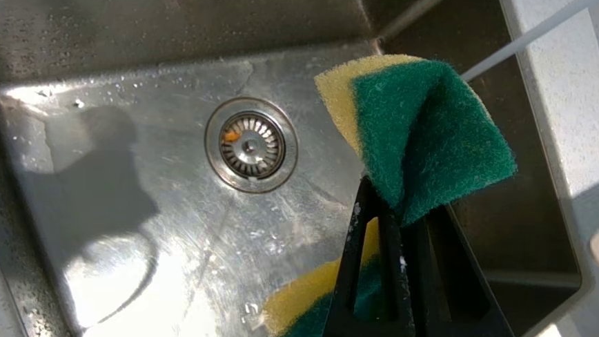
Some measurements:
The estimated depth of the green-and-yellow sponge at pixel x=417, y=128 from the camera is 0.11 m.
The span of the drain at pixel x=249, y=132 from edge to edge is 0.11 m.
In camera coordinates, the drain at pixel x=249, y=132 has a depth of 0.55 m.
